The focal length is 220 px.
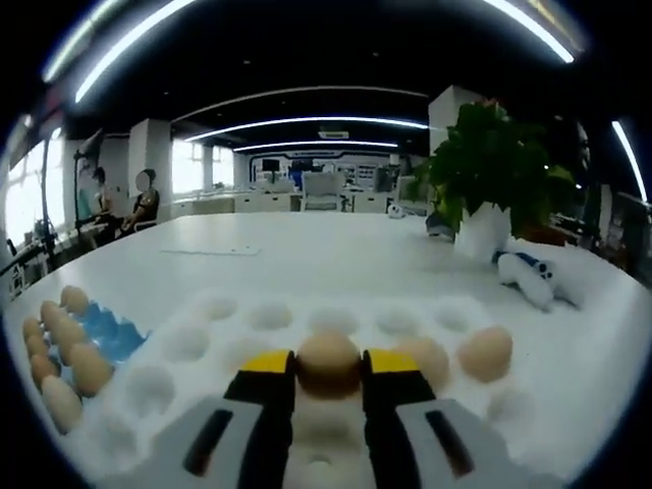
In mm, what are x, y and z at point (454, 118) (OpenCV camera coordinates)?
(1749, -1859, 2170)

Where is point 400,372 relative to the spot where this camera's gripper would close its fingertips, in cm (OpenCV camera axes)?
(2.0, -0.2, -4.7)

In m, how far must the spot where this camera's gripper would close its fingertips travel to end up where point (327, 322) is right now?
0.037

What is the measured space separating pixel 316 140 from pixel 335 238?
6562mm

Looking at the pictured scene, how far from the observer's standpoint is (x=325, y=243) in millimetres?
498

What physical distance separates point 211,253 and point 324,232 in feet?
1.020

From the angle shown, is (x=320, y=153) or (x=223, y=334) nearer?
(x=223, y=334)

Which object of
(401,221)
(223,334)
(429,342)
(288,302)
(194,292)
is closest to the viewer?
(429,342)

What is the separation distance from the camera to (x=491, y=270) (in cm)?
33.7

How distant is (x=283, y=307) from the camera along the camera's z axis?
183mm

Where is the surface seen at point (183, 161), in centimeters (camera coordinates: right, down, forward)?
(-396.4, -248.1, 448.5)

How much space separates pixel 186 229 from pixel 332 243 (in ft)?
1.894

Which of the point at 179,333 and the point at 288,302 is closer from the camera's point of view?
the point at 179,333

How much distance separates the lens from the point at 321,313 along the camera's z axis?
17.5 centimetres

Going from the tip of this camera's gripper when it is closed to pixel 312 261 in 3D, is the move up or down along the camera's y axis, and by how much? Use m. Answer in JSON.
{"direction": "up", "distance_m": 0.038}

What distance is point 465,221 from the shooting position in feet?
1.223

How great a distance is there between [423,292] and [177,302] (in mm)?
347

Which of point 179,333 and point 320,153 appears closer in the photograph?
point 179,333

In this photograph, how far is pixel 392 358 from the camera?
0.093 metres

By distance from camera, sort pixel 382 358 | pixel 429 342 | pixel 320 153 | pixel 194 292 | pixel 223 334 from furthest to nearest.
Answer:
1. pixel 320 153
2. pixel 194 292
3. pixel 223 334
4. pixel 429 342
5. pixel 382 358

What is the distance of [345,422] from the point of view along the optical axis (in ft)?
0.274

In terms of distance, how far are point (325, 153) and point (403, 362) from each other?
7030 millimetres

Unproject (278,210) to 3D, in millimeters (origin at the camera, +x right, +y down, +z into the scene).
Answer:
(-632, -525, 2604)

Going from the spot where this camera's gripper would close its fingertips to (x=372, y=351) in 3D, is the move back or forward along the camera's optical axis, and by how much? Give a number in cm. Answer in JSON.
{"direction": "back", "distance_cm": 2.9}

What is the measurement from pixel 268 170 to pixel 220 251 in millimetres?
5702

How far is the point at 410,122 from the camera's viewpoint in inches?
159.44

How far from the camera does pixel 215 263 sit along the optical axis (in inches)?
14.96
